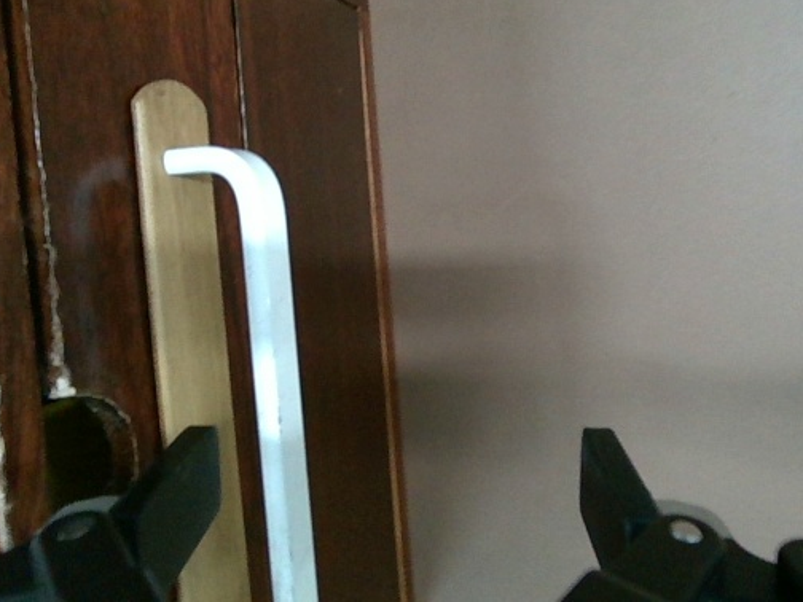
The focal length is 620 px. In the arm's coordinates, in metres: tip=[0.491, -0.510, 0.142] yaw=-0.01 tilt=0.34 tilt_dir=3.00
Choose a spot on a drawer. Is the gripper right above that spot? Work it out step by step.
Drawer: at (107, 250)
Going straight down, the gripper lands at: (519, 336)
Error right in the image ~ -0.066 m
Error up in the image ~ 0.057 m
Image right, in the arm's axes = (cos(yaw), sin(yaw)) = (cos(-0.01), sin(-0.01)) = (1.000, -0.010)
Image up, in the arm's axes = (-sin(yaw), cos(yaw)) = (0.010, 1.000)
Move = error right * image right + error up * image up = -0.066 * (1.000, -0.010) + 0.057 * (0.010, 1.000) = (-0.065, 0.058) m
New position = tip + move = (0.491, -0.510) + (-0.065, 0.058) = (0.426, -0.452) m
Length of the move = sqrt((-0.065)**2 + 0.058**2) = 0.087 m
Lined up (within 0.02 m)? 0.087 >= 0.02, so no
